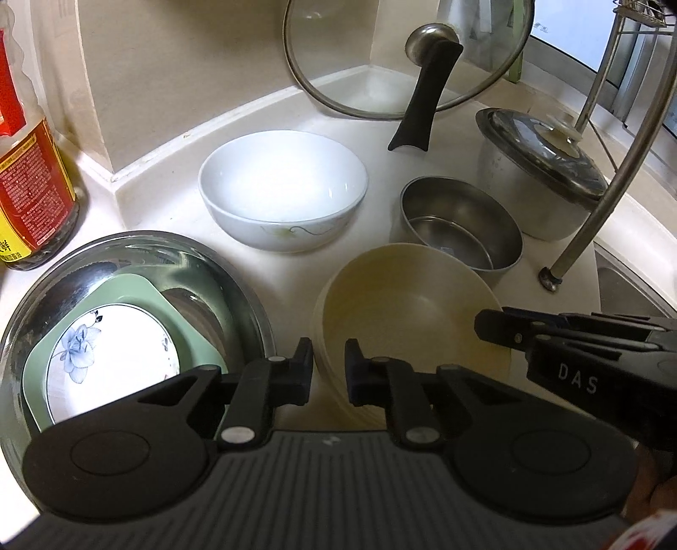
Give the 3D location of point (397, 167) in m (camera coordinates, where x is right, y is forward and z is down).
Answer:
(0.080, 0.354, -0.119)

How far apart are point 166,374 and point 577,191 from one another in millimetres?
363

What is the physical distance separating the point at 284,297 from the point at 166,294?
8.5 centimetres

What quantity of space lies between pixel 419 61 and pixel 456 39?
5.3 cm

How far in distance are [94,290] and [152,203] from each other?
97 mm

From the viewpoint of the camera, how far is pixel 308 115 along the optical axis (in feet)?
1.27

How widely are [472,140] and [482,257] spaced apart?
0.28 meters

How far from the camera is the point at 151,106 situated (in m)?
0.21

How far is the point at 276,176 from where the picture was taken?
0.26 meters

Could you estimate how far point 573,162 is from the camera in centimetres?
24.6

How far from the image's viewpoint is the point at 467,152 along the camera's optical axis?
411mm

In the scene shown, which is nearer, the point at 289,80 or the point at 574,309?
the point at 574,309

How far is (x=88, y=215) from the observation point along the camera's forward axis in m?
0.26

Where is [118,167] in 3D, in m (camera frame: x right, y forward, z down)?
(-0.177, 0.209, -0.084)

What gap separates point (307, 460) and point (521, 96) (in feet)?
1.80

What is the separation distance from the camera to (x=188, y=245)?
19.7 cm

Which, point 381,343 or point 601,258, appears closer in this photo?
point 381,343

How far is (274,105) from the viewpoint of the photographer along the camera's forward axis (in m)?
0.33

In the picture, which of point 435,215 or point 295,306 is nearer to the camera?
point 295,306

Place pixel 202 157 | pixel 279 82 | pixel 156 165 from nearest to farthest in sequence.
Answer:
pixel 156 165
pixel 202 157
pixel 279 82

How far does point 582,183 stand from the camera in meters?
0.23

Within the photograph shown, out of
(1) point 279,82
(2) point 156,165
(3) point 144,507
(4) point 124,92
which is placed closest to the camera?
(3) point 144,507

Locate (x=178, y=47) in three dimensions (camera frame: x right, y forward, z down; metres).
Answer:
(-0.126, 0.192, -0.183)
